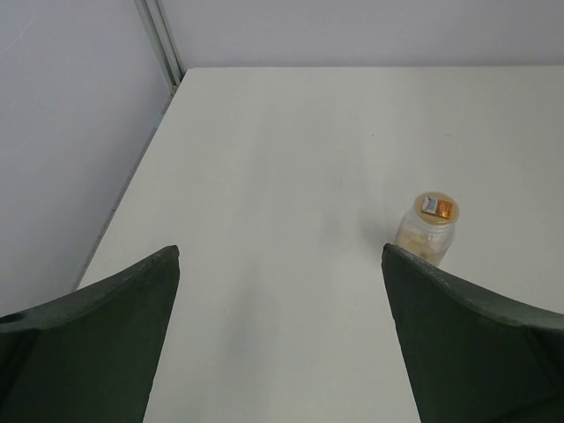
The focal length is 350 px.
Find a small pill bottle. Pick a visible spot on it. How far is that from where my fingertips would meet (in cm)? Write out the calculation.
Where the fingertips would meet: pixel (280, 255), depth ~ 14.9 cm
Small pill bottle: pixel (426, 233), depth ~ 30.5 cm
Forward = object depth - fingertip depth = 30.5 - 14.9 = 15.6 cm
Right of the fingertips ~ 12.7 cm
Down from the fingertips ~ -0.1 cm
Distance = sqrt(forward**2 + right**2 + down**2) = sqrt(15.6**2 + 12.7**2 + (-0.1)**2) = 20.1 cm
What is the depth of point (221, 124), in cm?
55.0
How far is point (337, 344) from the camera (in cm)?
33.4
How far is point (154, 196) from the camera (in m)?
0.471
